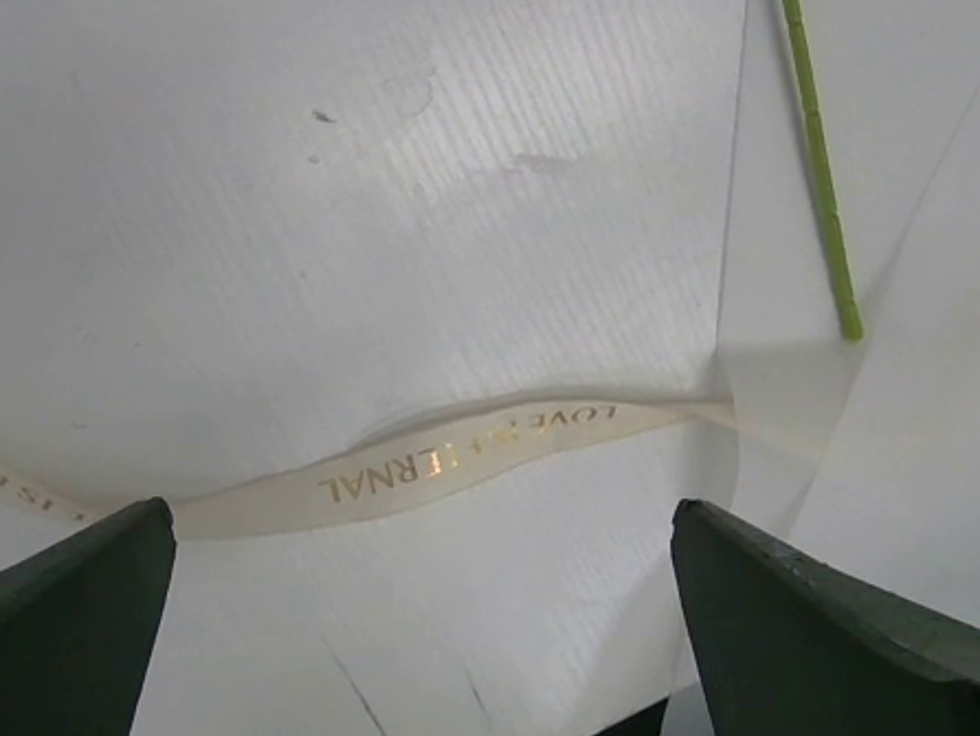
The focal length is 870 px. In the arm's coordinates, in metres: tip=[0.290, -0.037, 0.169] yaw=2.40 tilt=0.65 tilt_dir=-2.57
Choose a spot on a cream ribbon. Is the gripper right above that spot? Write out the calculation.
Cream ribbon: at (447, 458)
Going straight down, the gripper lands at: (340, 357)
Gap right in the image ≈ 0.038 m
Gap up in the image ≈ -0.038 m
Image right, in the arm's axes = (cos(yaw), sin(yaw)) = (cos(2.40), sin(2.40)) = (-0.737, 0.675)
Image up, in the arm's axes = (-sin(yaw), cos(yaw)) = (-0.675, -0.737)
Move = gap right × image right + gap up × image up = 0.038 × (-0.737, 0.675) + (-0.038) × (-0.675, -0.737) = (-0.002, 0.054) m
Target = tip + move = (0.290, -0.037) + (-0.002, 0.054) = (0.288, 0.017) m
Distance to move = √((-0.002)² + 0.054²) = 0.054 m
Lined up (within 0.02 m)? 0.054 ≥ 0.02, so no
